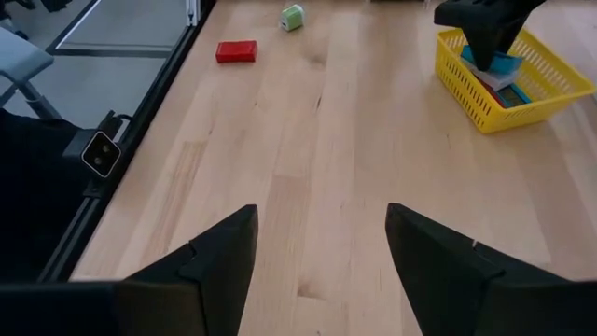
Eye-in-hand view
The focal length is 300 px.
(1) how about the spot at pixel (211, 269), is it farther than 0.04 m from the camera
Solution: yes
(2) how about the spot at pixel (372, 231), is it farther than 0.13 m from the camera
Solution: yes
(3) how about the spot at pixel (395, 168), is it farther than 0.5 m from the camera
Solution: no
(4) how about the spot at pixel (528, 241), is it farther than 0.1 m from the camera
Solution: yes
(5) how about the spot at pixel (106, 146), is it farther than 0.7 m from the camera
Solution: no
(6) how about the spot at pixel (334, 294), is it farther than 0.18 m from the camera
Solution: yes
